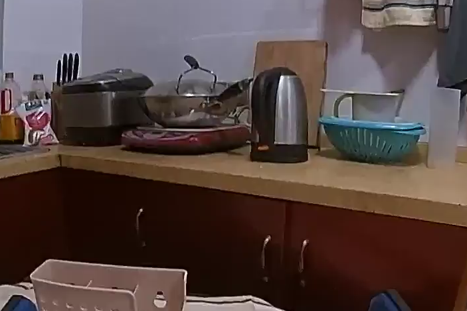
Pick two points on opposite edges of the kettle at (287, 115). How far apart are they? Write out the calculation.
True size ≈ 14.0 cm
Endpoints: (251, 115), (307, 115)
Size in the image = 307 − 251 = 56 px
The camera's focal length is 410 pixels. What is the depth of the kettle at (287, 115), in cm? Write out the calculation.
Depth = focal length × true size ÷ size in the image = 410 × 14.0 ÷ 56 = 102.5 cm
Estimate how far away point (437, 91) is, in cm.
89.3
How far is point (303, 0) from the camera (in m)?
1.249
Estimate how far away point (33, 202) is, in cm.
111.1
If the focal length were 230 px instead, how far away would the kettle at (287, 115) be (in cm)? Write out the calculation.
Depth = focal length × true size ÷ size in the image = 230 × 14.0 ÷ 56 = 57.5 cm
